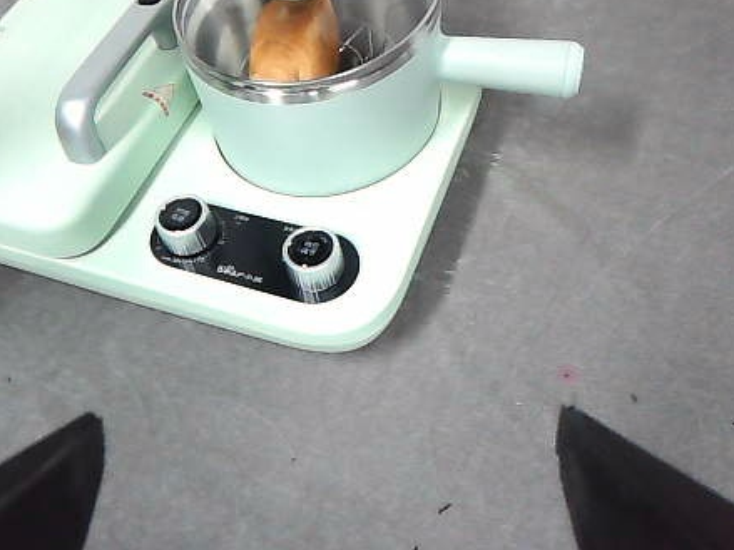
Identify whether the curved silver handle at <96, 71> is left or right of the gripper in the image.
left

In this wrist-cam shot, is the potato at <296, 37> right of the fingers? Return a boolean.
false

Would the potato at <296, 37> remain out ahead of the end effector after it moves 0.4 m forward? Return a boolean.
false

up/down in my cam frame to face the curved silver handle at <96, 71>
up

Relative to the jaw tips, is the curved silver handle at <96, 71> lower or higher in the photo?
higher

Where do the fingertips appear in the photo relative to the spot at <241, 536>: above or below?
above

